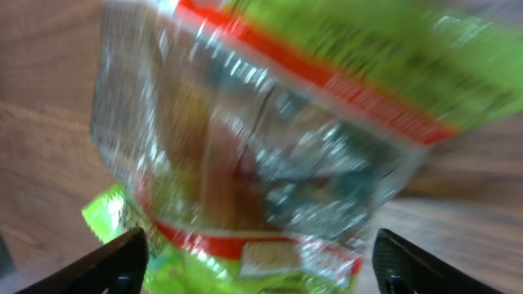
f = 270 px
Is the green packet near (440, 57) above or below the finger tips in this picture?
Above

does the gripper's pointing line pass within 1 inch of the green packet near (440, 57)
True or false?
False

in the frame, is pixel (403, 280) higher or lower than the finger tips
Lower

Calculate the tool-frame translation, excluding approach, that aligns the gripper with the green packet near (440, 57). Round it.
Right by 0.06 metres, up by 0.06 metres

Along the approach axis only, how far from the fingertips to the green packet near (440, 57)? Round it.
0.02 metres

